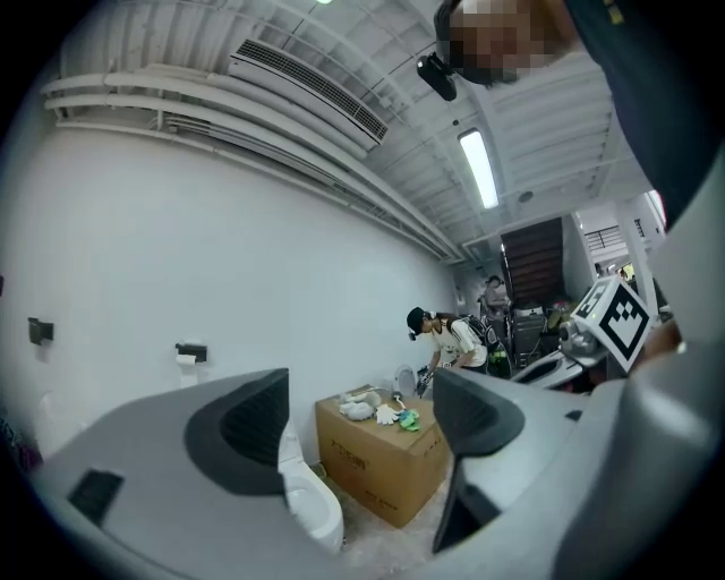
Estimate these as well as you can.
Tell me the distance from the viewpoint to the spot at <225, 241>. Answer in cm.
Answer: It's roughly 93.8 centimetres from the lens.
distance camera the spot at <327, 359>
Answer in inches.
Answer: Looks like 50.6 inches.
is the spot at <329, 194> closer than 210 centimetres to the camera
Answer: Yes
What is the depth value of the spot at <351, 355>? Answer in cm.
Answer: Around 145.2 centimetres.
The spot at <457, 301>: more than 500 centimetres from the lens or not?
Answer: No
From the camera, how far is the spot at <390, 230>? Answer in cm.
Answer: It's roughly 233.8 centimetres from the lens.
